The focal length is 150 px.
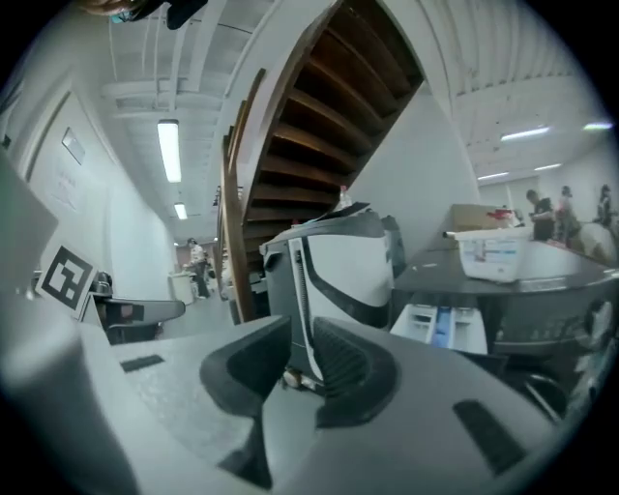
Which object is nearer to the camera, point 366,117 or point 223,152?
point 366,117

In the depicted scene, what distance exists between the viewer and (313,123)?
0.981 m

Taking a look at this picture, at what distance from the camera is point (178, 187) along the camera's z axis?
226.9cm

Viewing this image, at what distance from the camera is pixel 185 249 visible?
3.358m

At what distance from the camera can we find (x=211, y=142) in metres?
1.581

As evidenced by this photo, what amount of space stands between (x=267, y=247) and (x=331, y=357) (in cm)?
75.9

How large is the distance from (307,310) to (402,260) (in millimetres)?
1064

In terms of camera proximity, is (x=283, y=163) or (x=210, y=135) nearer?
(x=283, y=163)

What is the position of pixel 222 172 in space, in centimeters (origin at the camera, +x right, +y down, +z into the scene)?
(-83.3, -77.3, 131.3)

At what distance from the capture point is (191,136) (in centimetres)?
135.0

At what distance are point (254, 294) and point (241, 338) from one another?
1736 mm

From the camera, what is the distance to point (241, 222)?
1.397 metres

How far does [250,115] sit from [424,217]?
1.902 meters

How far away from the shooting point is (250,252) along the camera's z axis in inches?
64.71

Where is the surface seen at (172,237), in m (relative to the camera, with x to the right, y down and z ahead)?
(-3.474, -0.255, 3.130)

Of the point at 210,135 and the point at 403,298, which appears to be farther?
the point at 210,135

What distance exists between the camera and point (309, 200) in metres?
1.634

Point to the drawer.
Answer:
(441, 328)
